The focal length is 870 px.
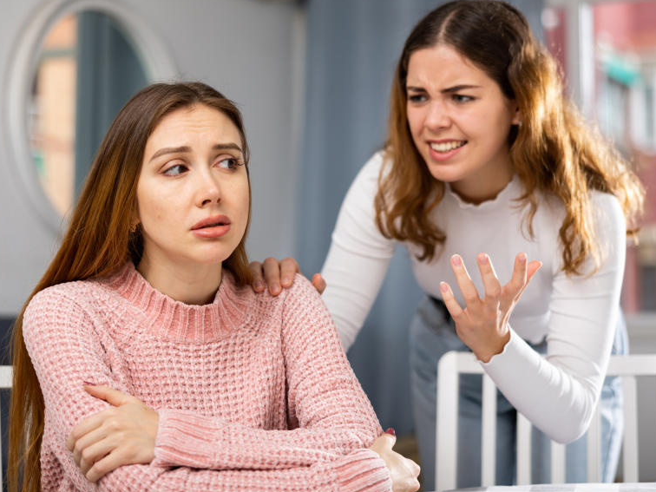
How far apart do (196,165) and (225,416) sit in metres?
0.35

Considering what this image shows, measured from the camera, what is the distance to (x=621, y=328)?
193 centimetres

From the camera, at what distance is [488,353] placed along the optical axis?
1.31 meters

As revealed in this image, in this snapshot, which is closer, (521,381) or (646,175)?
(521,381)

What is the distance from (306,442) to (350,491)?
0.37ft

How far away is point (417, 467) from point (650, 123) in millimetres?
3580

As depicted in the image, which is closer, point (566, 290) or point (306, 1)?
point (566, 290)

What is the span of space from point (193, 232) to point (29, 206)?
1686 mm

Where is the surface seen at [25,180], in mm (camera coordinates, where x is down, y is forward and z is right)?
(-203, 2663, -931)

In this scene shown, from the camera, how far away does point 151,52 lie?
10.6 ft

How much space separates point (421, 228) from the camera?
66.9 inches

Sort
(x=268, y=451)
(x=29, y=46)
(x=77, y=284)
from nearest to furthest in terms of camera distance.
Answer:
(x=268, y=451) → (x=77, y=284) → (x=29, y=46)

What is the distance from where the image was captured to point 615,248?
156cm

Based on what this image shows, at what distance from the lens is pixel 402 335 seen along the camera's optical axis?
3698 millimetres

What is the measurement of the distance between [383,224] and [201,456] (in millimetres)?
830

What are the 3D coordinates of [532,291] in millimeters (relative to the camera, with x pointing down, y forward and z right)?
(88, 1693, 398)

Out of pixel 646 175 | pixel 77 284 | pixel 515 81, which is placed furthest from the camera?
pixel 646 175

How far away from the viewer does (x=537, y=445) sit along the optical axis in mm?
1880

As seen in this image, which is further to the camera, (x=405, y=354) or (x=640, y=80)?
(x=640, y=80)

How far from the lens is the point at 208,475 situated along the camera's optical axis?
97cm

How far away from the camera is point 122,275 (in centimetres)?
128

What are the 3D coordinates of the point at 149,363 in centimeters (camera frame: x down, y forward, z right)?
(16, 118, -24)

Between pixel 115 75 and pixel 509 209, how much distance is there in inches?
74.9
